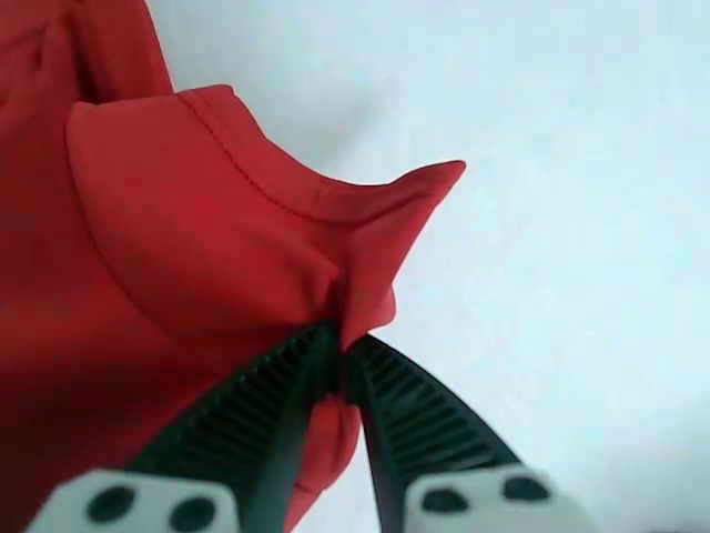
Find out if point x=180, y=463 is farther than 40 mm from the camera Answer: yes
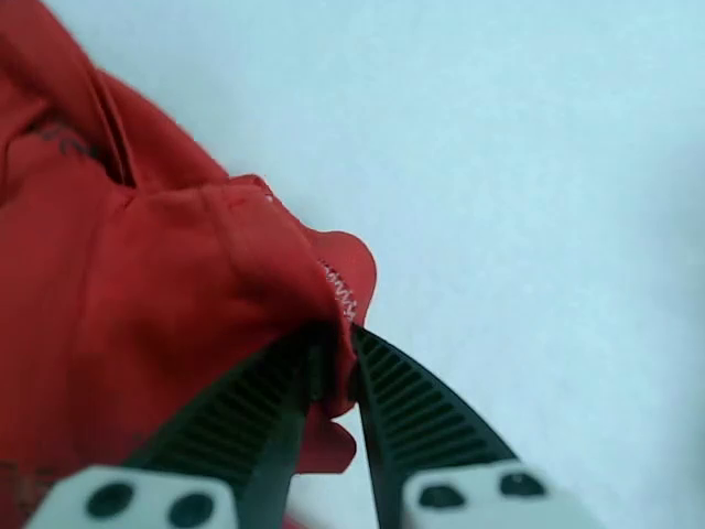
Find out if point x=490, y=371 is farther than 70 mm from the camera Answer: yes
